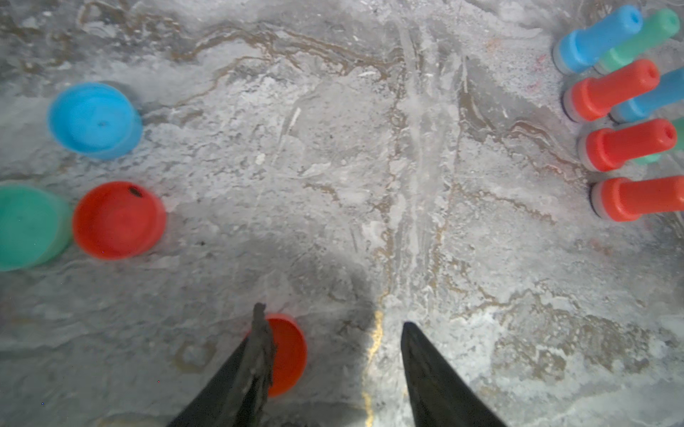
Q: Give me the side offset to the blue cap @ (93,117), measured from the fingertips. Tell me briefly.
A: Estimate: 9.2 cm to the left.
Q: What forward advance puts the fingertips level with the blue cap @ (93,117)? Answer in a sentence.
A: That'd be 3.2 cm.
Q: The red round cap @ (119,214): how far in front of the fingers, along the direction the hand points? Tell me briefly.
A: The red round cap @ (119,214): 1.5 cm.
